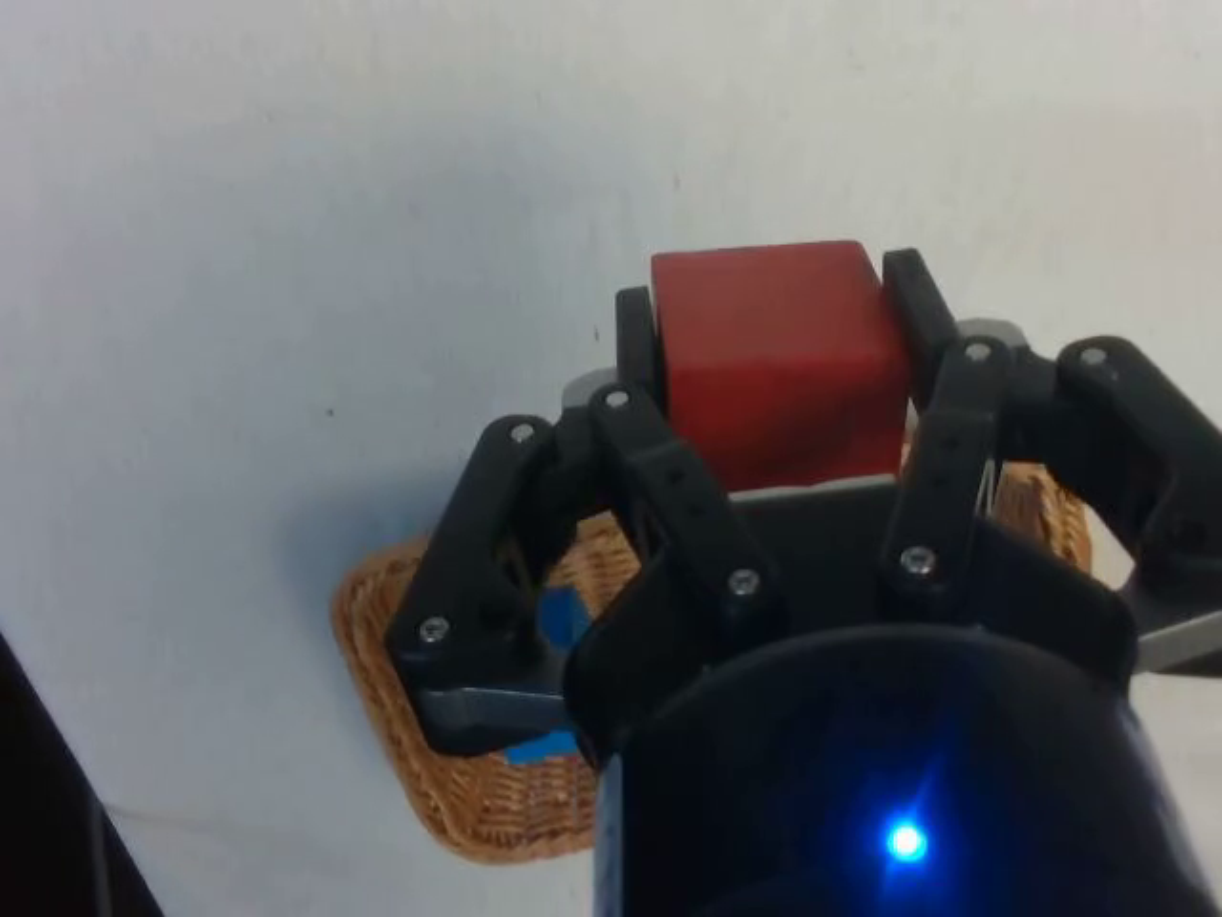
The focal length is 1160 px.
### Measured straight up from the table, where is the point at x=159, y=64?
0.0cm

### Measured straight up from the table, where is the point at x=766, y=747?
32.7cm

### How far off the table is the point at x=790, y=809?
33.5cm

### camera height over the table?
40.1cm

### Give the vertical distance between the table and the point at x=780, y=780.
33.1cm

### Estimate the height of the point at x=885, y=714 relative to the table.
32.6cm

